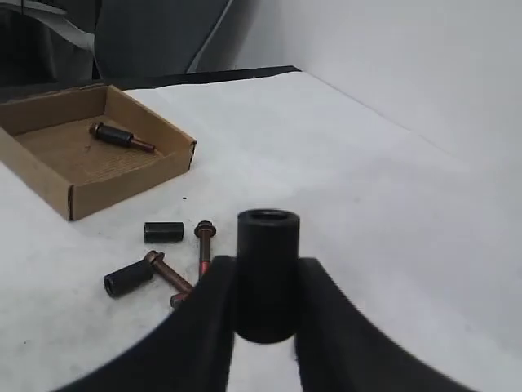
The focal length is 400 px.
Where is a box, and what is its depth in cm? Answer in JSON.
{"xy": [49, 195], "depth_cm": 35.9}
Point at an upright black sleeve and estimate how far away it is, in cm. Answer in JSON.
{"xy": [267, 278], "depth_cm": 10.6}
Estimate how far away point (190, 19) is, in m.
0.883
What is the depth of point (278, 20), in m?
0.877
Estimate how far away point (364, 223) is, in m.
0.462
